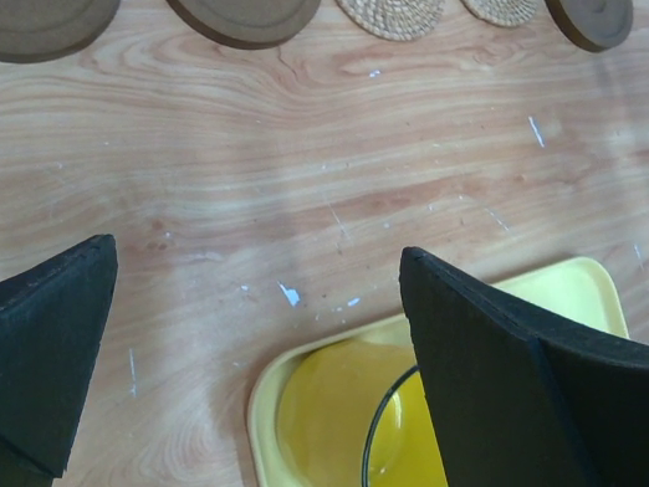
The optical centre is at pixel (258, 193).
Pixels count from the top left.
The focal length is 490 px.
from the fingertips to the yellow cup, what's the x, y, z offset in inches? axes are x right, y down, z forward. (1.4, 3.1, 1.8)
